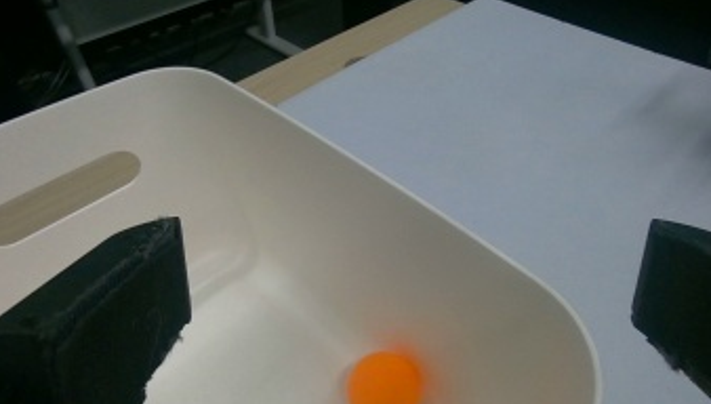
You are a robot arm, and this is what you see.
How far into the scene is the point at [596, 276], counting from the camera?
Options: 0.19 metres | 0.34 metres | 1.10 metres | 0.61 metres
0.34 metres
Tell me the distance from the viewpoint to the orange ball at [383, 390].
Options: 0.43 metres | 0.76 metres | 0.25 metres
0.25 metres
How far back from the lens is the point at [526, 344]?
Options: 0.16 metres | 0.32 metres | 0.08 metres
0.16 metres
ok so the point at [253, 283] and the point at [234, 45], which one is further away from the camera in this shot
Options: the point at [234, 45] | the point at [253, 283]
the point at [234, 45]
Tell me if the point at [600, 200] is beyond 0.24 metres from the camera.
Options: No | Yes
Yes
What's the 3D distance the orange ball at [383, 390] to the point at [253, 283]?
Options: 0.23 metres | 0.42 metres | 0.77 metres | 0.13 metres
0.13 metres
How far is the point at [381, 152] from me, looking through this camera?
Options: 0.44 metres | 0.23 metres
0.44 metres
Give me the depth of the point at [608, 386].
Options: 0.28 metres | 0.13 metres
0.28 metres
